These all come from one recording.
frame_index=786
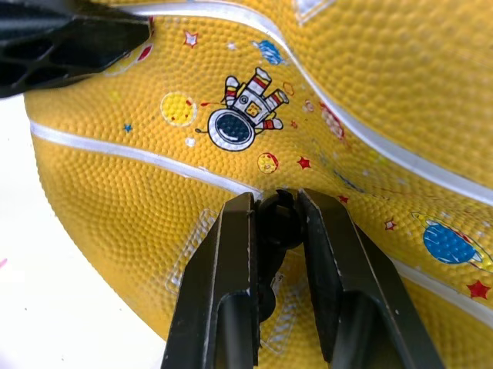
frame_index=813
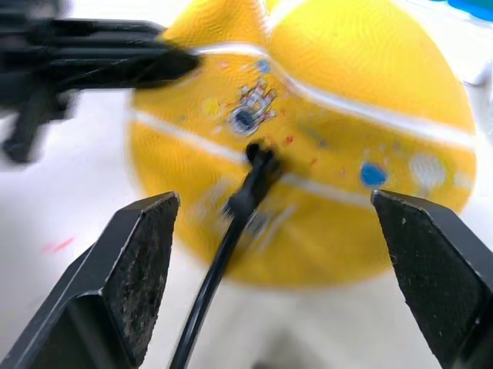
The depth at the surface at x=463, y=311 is 0.061 m.
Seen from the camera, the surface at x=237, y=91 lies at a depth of 0.166 m.
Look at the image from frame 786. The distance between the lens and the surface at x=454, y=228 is 0.077 m.
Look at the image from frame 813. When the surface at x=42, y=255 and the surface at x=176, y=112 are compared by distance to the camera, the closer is the surface at x=176, y=112.
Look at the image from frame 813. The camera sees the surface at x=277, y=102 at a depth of 0.157 m.
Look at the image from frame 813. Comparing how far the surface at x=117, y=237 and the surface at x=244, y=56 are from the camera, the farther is the surface at x=244, y=56.
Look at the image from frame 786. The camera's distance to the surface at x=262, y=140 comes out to 0.097 m.
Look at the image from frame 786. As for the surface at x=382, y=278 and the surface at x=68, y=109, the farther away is the surface at x=68, y=109.
